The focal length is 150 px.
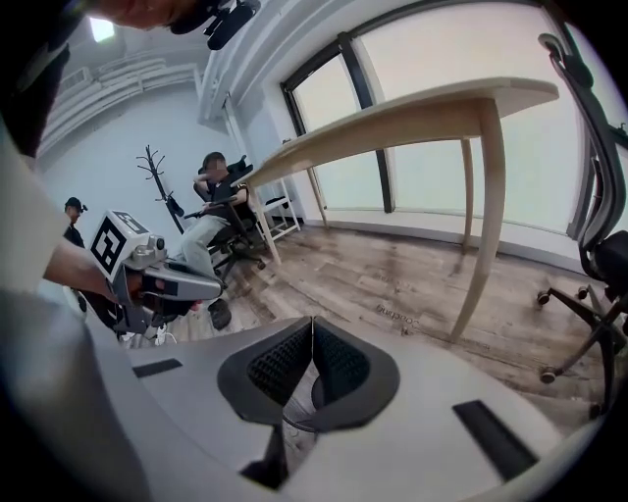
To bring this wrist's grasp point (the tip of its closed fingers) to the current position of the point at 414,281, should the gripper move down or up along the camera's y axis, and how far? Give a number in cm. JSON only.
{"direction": "down", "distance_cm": 13.4}

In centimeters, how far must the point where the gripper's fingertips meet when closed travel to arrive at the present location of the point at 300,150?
48.5

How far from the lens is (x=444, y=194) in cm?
95.8

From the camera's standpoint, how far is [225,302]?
0.949 m

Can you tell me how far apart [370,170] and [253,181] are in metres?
1.082

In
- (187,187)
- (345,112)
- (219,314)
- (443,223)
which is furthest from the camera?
(187,187)

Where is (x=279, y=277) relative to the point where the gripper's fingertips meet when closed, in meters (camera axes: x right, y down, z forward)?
(-0.270, 0.180, 0.981)

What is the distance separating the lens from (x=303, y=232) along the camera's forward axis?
1699 mm

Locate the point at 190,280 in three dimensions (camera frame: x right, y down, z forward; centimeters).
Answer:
(-15.2, 4.1, 14.7)

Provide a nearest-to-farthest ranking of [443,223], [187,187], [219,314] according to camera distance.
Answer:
1. [219,314]
2. [443,223]
3. [187,187]

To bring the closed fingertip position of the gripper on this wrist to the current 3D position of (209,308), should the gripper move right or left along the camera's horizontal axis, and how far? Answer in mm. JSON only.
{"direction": "left", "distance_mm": 696}

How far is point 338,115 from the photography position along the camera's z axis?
3.700 feet

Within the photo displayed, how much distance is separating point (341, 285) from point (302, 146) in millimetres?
723

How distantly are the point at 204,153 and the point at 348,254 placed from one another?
7.501 ft

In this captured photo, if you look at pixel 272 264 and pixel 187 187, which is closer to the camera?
pixel 272 264

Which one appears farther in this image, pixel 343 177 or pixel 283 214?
pixel 283 214

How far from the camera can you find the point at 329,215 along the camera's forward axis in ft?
5.686

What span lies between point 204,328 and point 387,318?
1116 mm

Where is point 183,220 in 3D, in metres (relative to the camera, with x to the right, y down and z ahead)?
(-1.690, -0.344, 1.500)

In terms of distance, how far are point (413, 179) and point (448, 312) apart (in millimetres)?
1092

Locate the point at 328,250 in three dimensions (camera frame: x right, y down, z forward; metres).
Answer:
(0.102, 0.028, 1.225)

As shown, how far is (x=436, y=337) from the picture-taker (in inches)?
17.17

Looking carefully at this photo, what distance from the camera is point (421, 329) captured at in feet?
1.604

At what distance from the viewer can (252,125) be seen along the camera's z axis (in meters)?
1.501

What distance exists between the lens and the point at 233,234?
3.642ft

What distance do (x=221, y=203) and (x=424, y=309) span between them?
4.554ft
